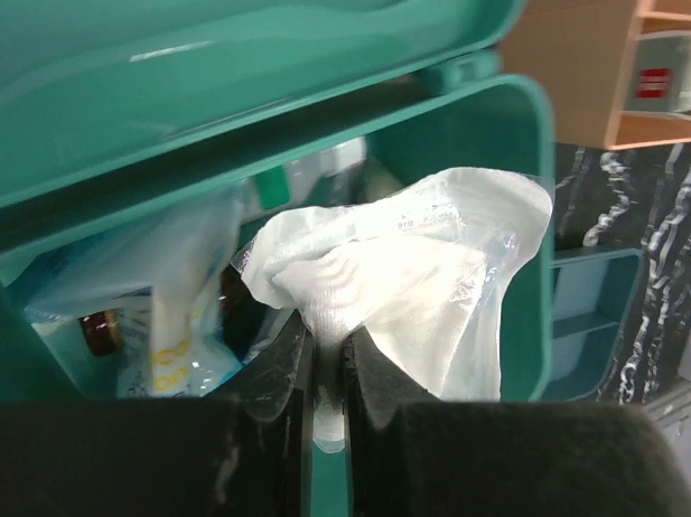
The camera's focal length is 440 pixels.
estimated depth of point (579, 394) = 440 millimetres
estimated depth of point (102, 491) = 29 millimetres
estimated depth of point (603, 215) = 397 millimetres
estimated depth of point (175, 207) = 147 millimetres
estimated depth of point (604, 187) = 384 millimetres
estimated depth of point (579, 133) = 243 millimetres
